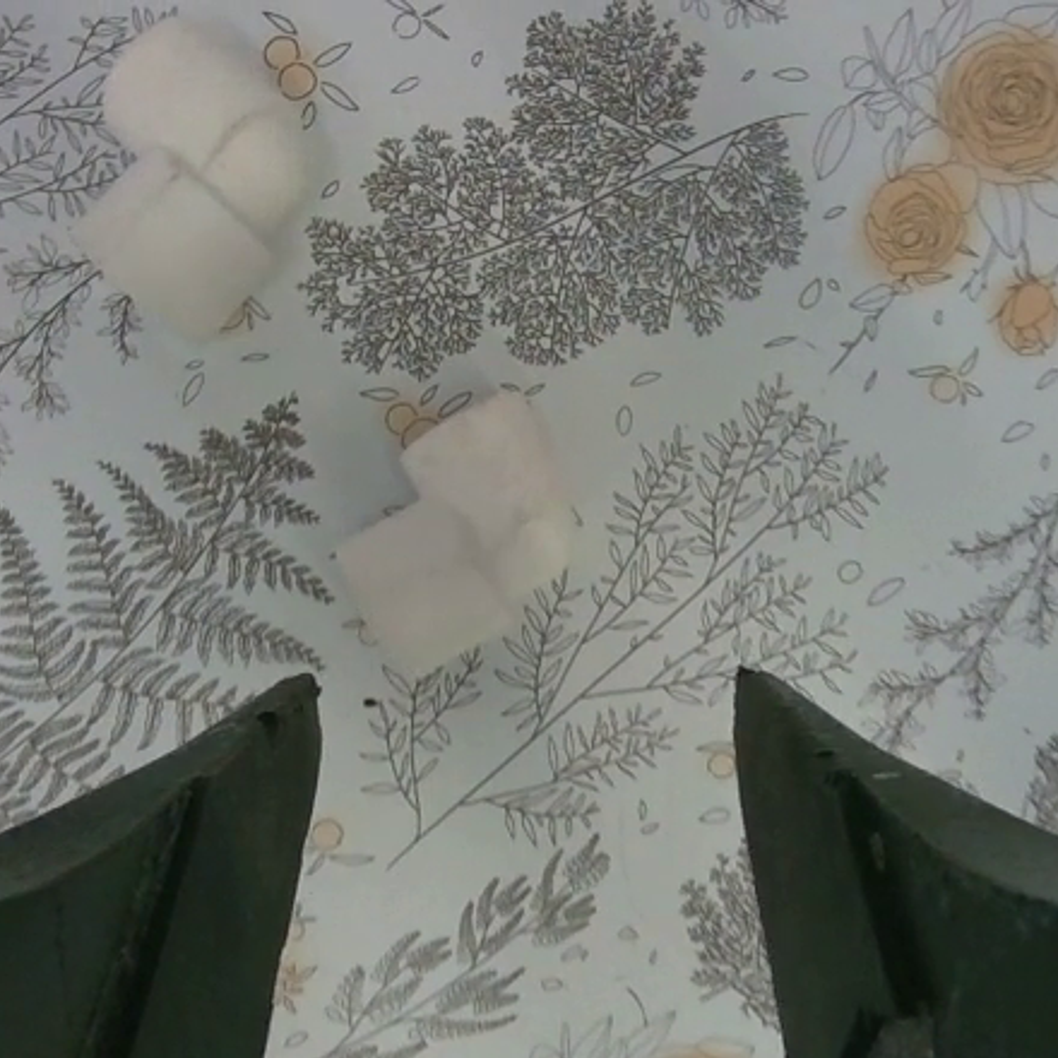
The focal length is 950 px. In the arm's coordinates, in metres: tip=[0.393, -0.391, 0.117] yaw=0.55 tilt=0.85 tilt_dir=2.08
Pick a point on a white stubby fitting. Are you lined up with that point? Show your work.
White stubby fitting: pixel (164, 239)
Spot straight below the gripper: (514, 649)
Error right in the picture ≈ -0.076 m
Error up in the picture ≈ 0.094 m
Picture right, in the arm's axes = (cos(yaw), sin(yaw)) = (cos(0.55), sin(0.55)) = (0.853, 0.523)
Picture up, in the arm's axes = (-sin(yaw), cos(yaw)) = (-0.523, 0.853)
Move = error right × picture right + error up × picture up = -0.076 × (0.853, 0.523) + 0.094 × (-0.523, 0.853) = (-0.114, 0.040) m
New position = tip + move = (0.393, -0.391) + (-0.114, 0.040) = (0.279, -0.351) m
Distance to move = √((-0.114)² + 0.040²) = 0.121 m
Lined up (within 0.02 m)? 0.121 ≥ 0.02, so no
